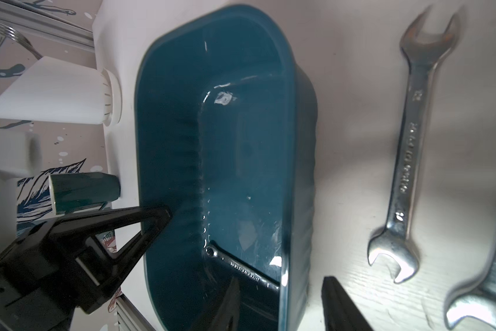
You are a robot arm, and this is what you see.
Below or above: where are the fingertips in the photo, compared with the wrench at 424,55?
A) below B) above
A) below
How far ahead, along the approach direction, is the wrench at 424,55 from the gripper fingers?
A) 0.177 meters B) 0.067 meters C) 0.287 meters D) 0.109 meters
B) 0.067 meters
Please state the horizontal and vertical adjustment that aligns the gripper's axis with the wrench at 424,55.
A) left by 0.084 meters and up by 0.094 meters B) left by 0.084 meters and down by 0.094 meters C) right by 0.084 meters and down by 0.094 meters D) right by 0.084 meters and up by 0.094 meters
D) right by 0.084 meters and up by 0.094 meters
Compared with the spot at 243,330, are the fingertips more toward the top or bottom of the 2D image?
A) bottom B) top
B) top
